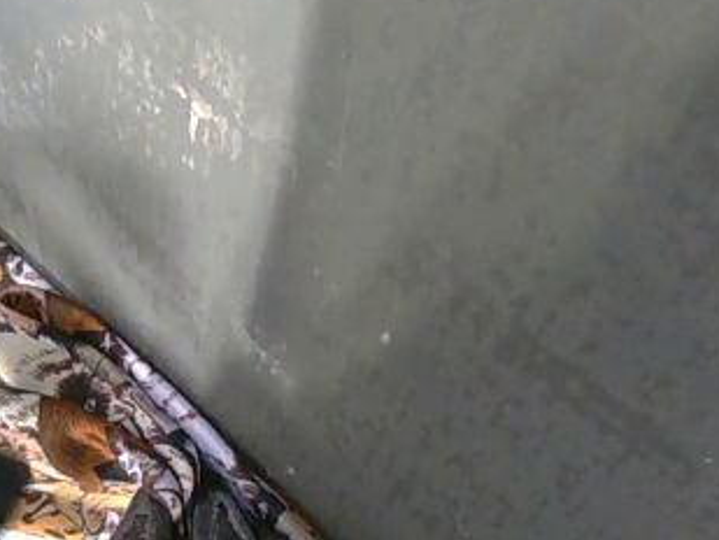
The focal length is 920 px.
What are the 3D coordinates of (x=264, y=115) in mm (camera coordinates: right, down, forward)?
(-10, -15, 94)

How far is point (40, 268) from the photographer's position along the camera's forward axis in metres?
0.154

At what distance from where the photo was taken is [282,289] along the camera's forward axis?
0.106 meters

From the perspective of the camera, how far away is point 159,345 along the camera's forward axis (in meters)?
0.136

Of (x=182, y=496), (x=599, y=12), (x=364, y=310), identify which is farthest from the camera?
(x=182, y=496)

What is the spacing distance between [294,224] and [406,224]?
0.053 feet

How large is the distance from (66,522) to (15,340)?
0.031m

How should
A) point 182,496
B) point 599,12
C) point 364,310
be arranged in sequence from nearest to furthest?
point 599,12 < point 364,310 < point 182,496

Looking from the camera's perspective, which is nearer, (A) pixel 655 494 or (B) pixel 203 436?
(A) pixel 655 494

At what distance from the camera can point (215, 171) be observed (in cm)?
10.4

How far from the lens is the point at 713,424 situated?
0.244 feet

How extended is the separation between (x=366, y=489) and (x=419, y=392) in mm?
23

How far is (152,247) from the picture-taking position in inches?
4.83

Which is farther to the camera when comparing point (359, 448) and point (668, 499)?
point (359, 448)

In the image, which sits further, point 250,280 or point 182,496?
point 182,496

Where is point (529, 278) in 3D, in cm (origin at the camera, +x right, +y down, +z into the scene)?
(1.4, 0.1, 8.0)

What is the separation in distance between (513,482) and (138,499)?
0.061 meters

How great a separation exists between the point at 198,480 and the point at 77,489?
2.0cm

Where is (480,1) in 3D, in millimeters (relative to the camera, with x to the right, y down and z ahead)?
(8, -19, 71)

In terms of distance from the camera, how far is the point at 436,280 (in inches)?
3.47

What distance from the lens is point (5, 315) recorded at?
5.73 inches

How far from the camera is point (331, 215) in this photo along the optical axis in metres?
0.094

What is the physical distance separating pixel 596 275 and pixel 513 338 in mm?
12
